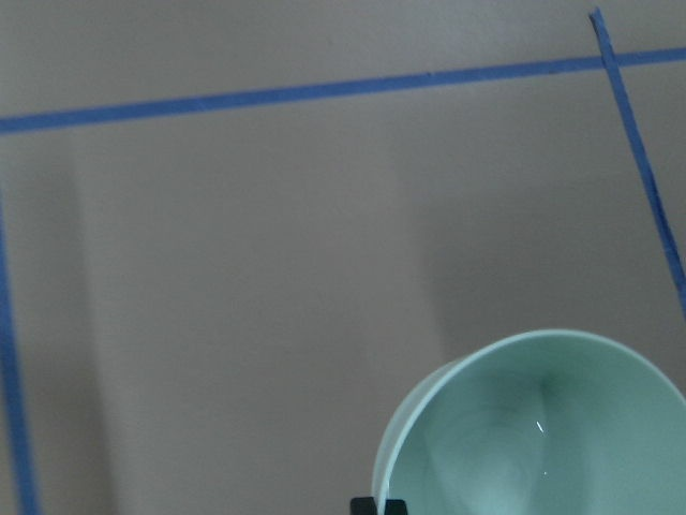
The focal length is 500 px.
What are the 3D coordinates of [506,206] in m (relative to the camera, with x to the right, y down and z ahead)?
(0.103, -0.034, 0.316)

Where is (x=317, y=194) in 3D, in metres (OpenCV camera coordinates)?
(-0.015, -0.039, 0.299)

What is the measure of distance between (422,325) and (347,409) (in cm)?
6.5

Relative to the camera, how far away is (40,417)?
0.837 ft

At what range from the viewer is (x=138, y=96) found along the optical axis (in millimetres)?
292

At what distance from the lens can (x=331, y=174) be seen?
0.992 ft

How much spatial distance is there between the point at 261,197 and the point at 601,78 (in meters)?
0.25

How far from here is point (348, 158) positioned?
306mm

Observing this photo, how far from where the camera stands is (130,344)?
0.27 meters

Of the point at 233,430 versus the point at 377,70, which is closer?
the point at 233,430

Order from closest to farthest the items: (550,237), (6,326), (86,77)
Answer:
(6,326)
(86,77)
(550,237)

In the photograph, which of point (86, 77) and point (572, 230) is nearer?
point (86, 77)

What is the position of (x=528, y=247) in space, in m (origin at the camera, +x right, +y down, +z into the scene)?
(0.117, -0.008, 0.314)

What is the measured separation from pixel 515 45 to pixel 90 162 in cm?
28.1

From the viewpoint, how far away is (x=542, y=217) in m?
0.32

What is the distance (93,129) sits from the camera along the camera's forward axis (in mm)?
285

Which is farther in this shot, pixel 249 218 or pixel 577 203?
pixel 577 203

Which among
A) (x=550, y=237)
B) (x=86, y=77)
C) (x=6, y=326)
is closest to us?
(x=6, y=326)

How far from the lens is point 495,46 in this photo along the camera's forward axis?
336 millimetres

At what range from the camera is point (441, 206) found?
309 mm

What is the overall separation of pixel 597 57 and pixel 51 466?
0.42 meters

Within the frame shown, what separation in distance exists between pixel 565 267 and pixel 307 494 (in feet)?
0.68

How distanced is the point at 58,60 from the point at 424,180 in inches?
8.96
